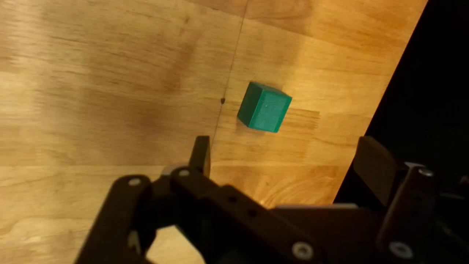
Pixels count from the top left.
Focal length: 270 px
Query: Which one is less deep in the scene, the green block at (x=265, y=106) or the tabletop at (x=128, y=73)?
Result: The tabletop.
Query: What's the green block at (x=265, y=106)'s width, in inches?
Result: 2.1 in.
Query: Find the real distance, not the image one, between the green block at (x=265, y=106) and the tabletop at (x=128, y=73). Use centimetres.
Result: 14.5 cm.
